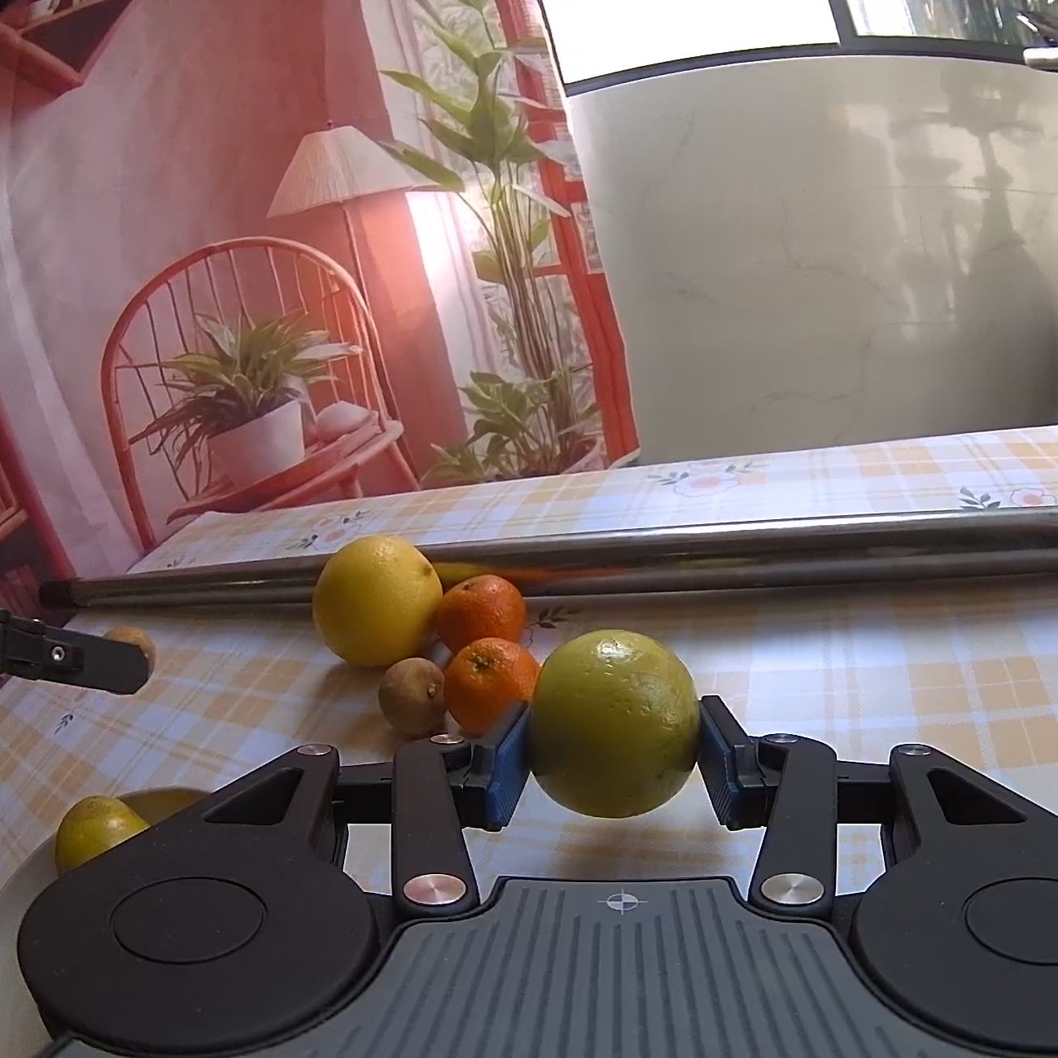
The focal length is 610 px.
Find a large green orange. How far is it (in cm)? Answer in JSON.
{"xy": [615, 723], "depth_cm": 11.8}
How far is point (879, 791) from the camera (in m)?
0.085
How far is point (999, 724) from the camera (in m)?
0.160
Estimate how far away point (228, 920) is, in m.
0.045
